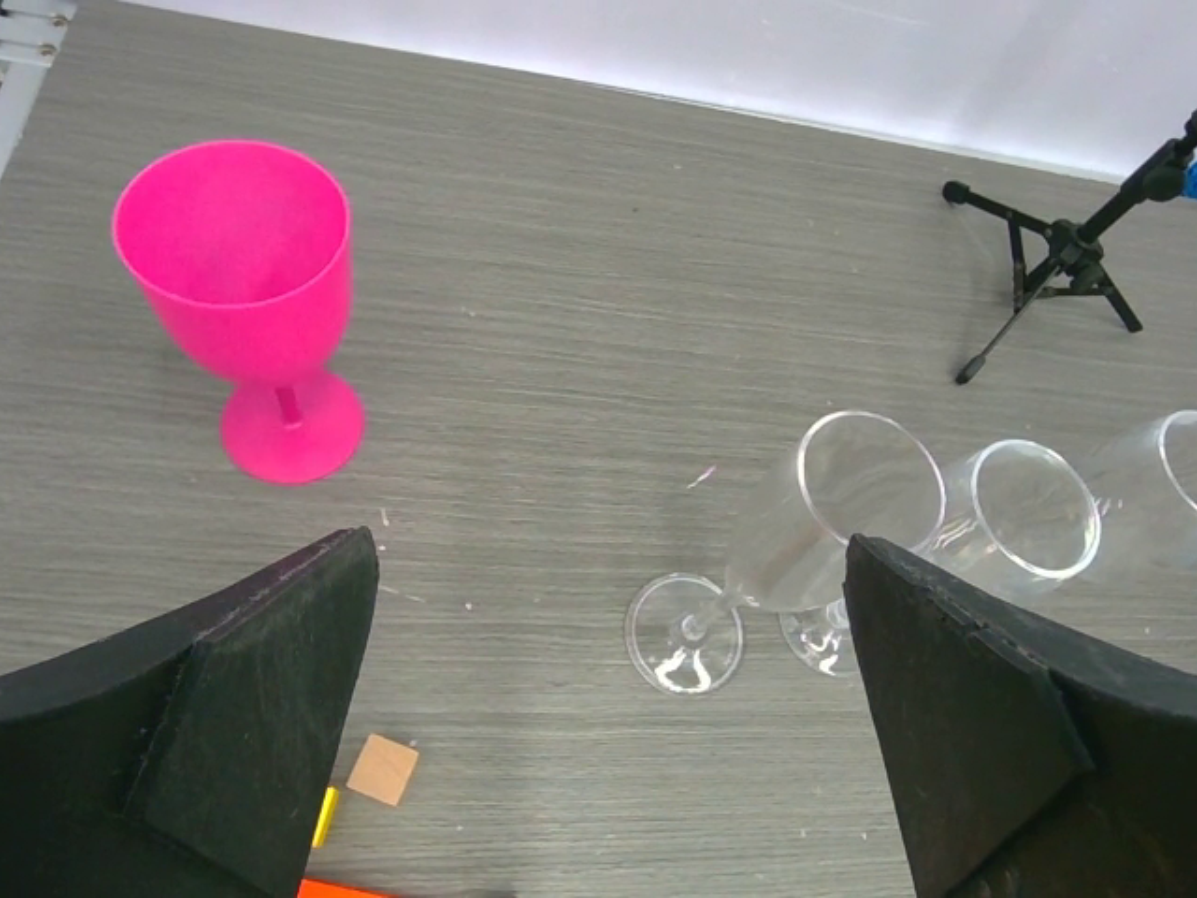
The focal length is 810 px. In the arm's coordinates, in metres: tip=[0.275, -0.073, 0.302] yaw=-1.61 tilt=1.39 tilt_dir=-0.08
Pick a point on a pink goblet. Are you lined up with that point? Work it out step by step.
Pink goblet: at (229, 223)
Going straight down, the gripper lands at: (478, 769)
Gap right in the image ~ -0.135 m
Gap up in the image ~ 0.199 m
Image right, in the arm's axes = (cos(yaw), sin(yaw)) = (cos(-1.61), sin(-1.61)) = (-0.039, -0.999)
Image up, in the arm's axes = (-sin(yaw), cos(yaw)) = (0.999, -0.039)
Move = gap right * image right + gap up * image up = -0.135 * (-0.039, -0.999) + 0.199 * (0.999, -0.039) = (0.204, 0.127) m
New position = tip + move = (0.275, -0.073) + (0.204, 0.127) = (0.479, 0.054) m
Length of the move = sqrt(0.204**2 + 0.127**2) = 0.240 m
Lined up (within 0.02 m)? 0.240 >= 0.02, so no
